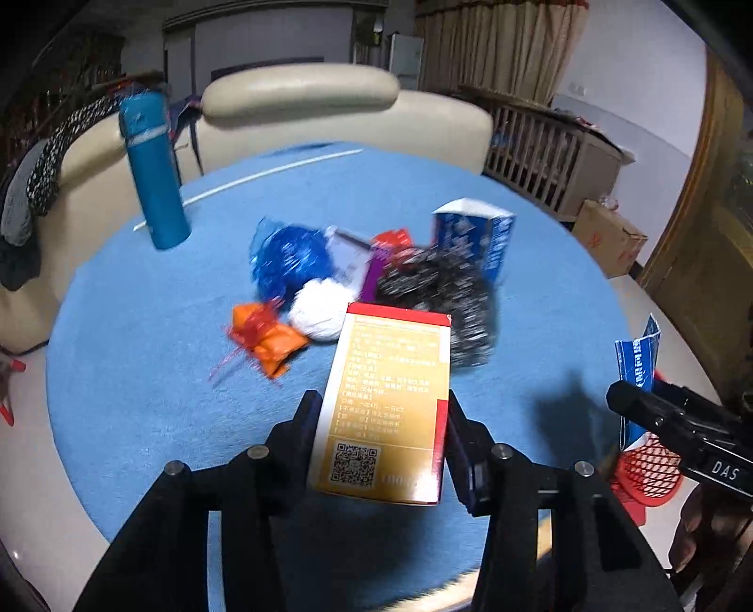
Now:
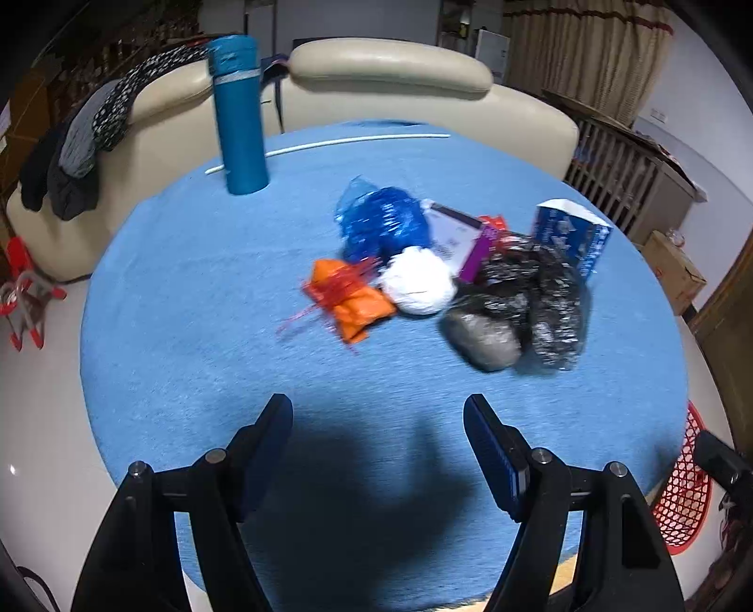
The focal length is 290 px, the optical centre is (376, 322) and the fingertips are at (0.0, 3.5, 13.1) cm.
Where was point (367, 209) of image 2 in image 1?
[271, 251]
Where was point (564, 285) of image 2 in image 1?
[466, 285]
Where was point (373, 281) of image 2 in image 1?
[284, 317]
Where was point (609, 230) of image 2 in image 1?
[512, 220]
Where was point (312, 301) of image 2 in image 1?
[236, 344]
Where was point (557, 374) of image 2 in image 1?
[474, 370]
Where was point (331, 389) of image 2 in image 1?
[264, 421]
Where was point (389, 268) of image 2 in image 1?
[294, 304]
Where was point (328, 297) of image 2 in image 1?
[248, 340]
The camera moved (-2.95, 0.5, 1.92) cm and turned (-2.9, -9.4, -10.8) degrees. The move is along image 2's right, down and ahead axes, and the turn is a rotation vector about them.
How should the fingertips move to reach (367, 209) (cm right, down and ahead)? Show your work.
In image 1: (271, 251)
Lens distortion: too large to triangulate
Depth by eye ≈ 20.9 cm
Right of the camera ≈ -0.7 cm
Down from the camera ≈ -8.6 cm
From the fingertips = (right, down, depth) − fingertips = (-0.7, -8.6, 20.9) − (0.0, 3.5, 13.1) = (-0.7, -12.1, 7.8) cm
Is that point where the fingertips would close? no
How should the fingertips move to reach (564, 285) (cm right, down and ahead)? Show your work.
In image 1: (466, 285)
Lens distortion: too large to triangulate
Depth by eye ≈ 17.4 cm
Right of the camera ≈ 13.5 cm
Down from the camera ≈ -2.6 cm
From the fingertips = (right, down, depth) − fingertips = (13.5, -2.6, 17.4) − (0.0, 3.5, 13.1) = (13.5, -6.1, 4.3) cm
Is that point where the fingertips would close? no
